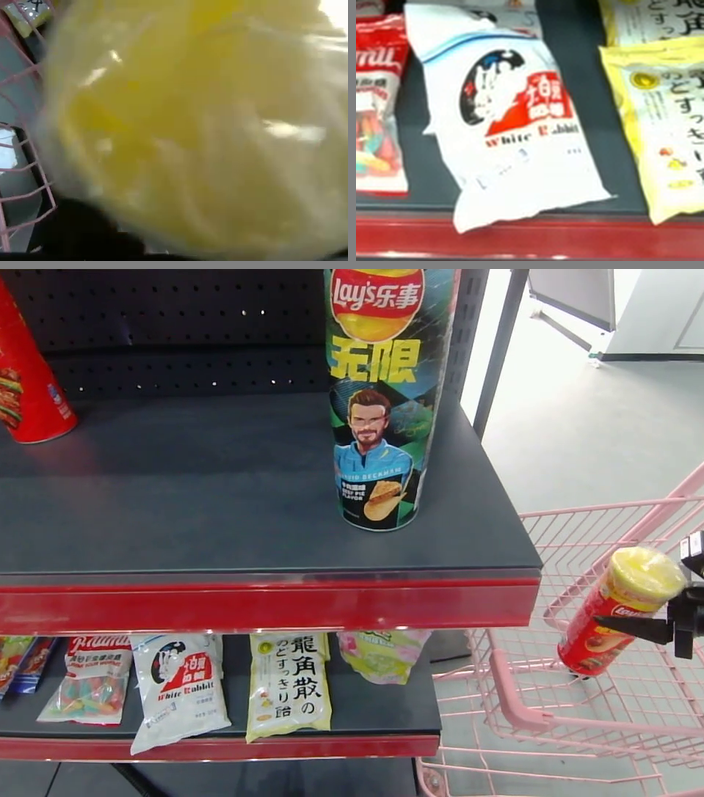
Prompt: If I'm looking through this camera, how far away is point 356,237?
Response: I'd say 427 millimetres.

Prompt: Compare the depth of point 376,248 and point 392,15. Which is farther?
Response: Point 392,15 is more distant.

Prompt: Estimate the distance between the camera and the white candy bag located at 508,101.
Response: The depth is 456 millimetres.

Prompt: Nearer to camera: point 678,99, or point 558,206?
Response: Pretty sure it's point 558,206.

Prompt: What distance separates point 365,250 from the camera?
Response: Its depth is about 434 millimetres.

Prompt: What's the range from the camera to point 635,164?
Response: Depth: 485 millimetres.

